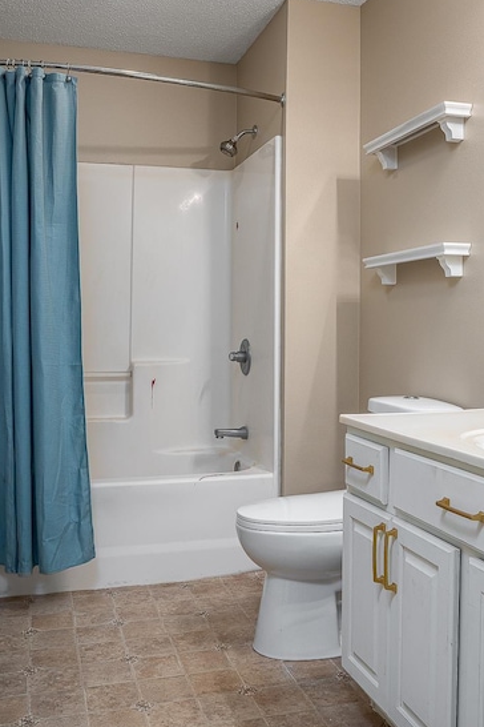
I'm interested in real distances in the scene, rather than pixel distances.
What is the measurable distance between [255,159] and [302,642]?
6.97ft

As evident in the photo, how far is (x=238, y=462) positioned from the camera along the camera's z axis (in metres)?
3.66

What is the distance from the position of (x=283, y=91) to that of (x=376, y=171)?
20.9 inches

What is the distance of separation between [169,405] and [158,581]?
109 cm

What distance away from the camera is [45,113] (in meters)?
2.84

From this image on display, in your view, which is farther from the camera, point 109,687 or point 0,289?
point 0,289

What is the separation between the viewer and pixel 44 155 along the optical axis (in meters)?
2.84

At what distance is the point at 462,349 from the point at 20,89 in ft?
6.07

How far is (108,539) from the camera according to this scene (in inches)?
122

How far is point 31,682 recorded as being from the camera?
2.31 m

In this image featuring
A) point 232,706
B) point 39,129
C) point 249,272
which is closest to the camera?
point 232,706

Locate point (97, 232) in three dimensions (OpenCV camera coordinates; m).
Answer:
(-0.73, -0.67, 3.89)

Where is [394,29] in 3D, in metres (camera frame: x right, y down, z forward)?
(0.58, -1.27, 2.83)

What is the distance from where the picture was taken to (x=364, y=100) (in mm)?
3110

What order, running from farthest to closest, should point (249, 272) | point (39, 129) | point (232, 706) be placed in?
point (249, 272)
point (39, 129)
point (232, 706)

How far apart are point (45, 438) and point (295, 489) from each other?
41.5 inches

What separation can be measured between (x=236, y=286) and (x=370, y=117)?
47.6 inches

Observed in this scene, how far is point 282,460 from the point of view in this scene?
3214 mm

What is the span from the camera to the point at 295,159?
3.13m

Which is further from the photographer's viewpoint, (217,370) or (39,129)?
(217,370)

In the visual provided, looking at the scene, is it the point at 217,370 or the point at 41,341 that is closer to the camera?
the point at 41,341

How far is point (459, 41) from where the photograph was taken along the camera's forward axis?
7.75 feet

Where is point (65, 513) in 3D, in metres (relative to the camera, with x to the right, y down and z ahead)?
(-0.65, 0.55, 2.87)
